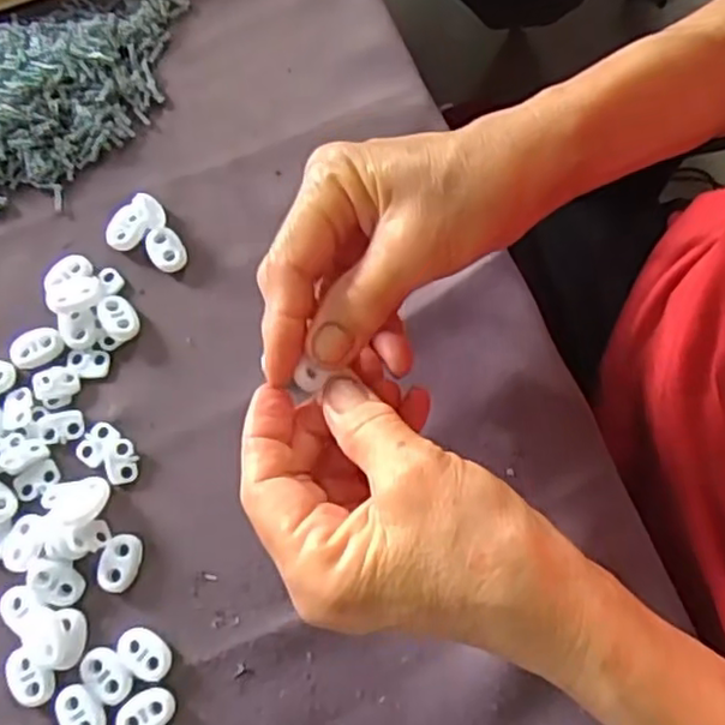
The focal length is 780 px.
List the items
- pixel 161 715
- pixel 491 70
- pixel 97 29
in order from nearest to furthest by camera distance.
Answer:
pixel 161 715, pixel 97 29, pixel 491 70

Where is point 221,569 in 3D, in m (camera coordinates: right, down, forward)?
(-0.057, 0.084, 0.334)

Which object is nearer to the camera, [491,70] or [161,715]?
[161,715]

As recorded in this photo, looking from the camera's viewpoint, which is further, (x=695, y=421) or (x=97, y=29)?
(x=97, y=29)

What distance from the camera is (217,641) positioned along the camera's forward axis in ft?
1.073

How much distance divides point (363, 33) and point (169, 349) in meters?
0.187

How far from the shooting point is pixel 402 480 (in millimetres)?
235

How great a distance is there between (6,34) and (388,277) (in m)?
0.258

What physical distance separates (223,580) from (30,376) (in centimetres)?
12.3

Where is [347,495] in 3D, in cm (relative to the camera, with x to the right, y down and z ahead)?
(-0.4, 4.6, 28.0)

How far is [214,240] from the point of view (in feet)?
1.209

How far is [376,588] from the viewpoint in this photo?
0.759 ft

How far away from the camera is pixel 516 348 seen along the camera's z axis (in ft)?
1.132

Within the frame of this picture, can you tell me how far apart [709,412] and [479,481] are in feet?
0.484

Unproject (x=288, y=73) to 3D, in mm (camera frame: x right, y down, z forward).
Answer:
(-37, -147, 389)

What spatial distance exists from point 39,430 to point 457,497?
20.3cm

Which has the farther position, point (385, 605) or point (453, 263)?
point (453, 263)

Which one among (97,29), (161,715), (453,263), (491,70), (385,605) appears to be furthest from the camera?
(491,70)

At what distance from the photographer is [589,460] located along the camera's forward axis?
33.2 centimetres

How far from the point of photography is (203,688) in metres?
0.325

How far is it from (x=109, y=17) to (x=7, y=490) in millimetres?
231

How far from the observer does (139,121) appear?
15.10 inches

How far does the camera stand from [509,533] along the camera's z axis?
226 mm
